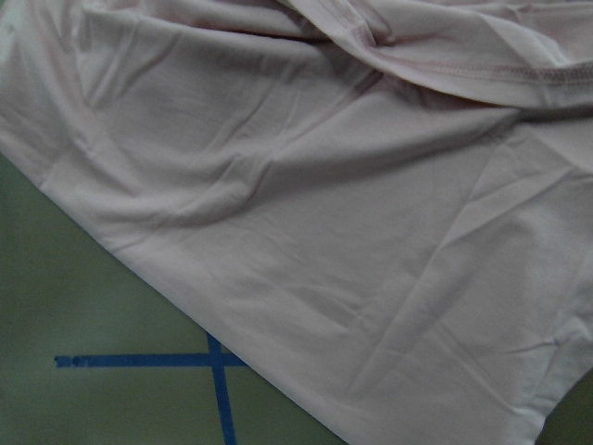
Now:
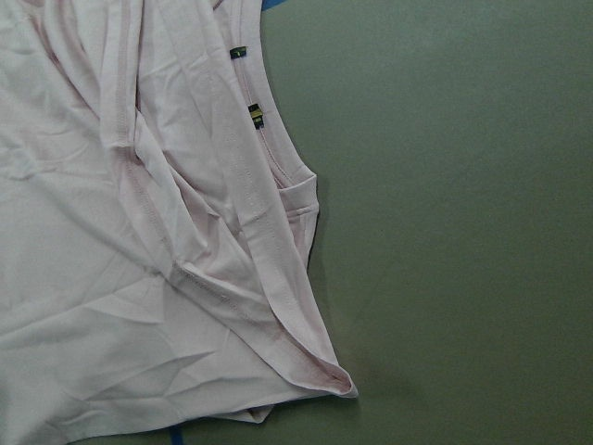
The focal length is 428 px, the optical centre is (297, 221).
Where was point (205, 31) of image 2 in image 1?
out of view
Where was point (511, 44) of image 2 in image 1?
out of view
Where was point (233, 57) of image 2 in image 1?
out of view
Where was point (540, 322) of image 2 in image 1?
out of view
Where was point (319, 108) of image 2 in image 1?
out of view
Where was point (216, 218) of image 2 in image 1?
out of view
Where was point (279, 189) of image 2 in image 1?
out of view
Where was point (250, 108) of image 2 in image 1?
out of view
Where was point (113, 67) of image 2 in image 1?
out of view
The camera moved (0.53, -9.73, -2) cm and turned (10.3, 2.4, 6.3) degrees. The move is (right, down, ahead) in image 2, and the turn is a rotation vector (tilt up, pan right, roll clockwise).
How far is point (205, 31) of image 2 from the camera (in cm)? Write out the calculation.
Match in image 1: out of view, so can't triangulate
Depth by eye ≈ 32.4 cm
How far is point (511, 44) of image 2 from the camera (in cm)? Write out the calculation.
Match in image 1: out of view, so can't triangulate
Depth by eye ≈ 26.6 cm
